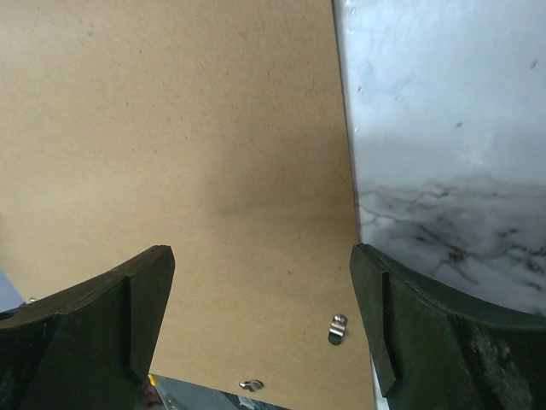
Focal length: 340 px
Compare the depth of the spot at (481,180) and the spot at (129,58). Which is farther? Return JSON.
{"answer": "spot at (129,58)"}
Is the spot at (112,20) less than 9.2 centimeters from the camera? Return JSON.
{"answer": false}
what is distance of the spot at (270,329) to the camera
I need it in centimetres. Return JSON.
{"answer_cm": 21.3}
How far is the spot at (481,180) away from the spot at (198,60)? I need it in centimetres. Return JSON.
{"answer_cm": 12.4}
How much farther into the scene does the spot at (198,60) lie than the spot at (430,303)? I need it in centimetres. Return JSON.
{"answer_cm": 7.0}
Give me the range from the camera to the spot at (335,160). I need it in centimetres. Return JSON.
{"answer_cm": 14.3}
